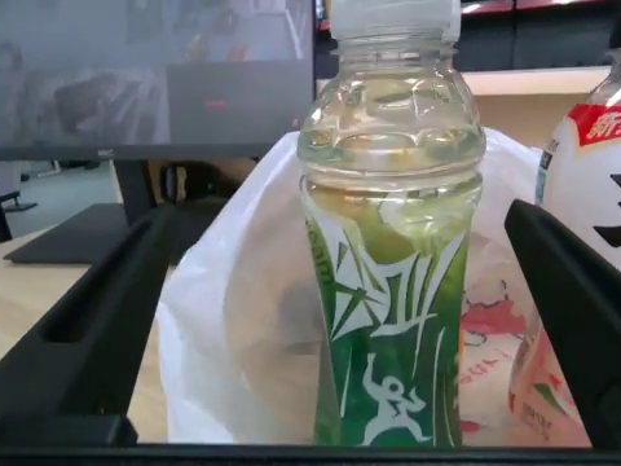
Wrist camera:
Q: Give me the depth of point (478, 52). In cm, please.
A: 188.6
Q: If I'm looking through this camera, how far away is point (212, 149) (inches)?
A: 19.7
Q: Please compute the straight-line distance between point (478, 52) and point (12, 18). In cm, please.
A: 185.3
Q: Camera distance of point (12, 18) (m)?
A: 0.505
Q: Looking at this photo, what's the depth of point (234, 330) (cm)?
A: 20.2
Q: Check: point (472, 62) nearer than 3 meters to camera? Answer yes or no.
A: yes
